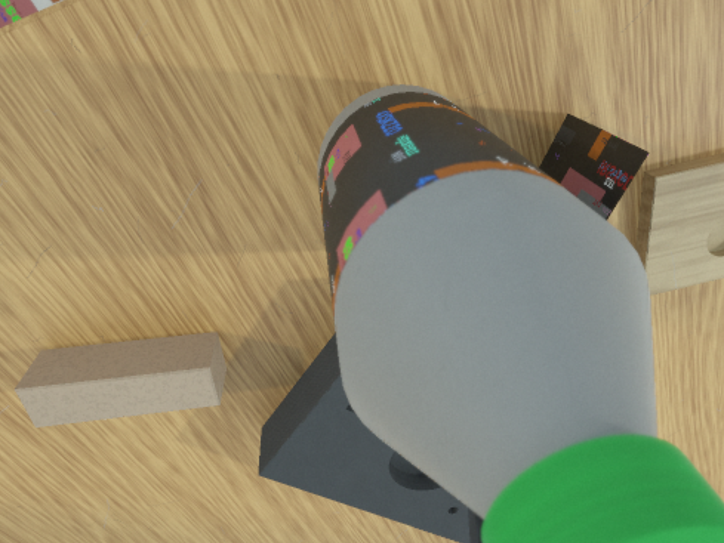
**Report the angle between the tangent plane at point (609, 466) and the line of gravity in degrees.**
roughly 0 deg

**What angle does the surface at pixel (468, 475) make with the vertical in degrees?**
roughly 29 deg

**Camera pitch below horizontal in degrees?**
roughly 62 deg

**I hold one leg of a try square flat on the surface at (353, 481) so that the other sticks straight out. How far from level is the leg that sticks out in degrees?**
roughly 90 deg

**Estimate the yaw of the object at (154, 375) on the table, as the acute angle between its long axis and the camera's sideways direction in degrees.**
roughly 3 deg

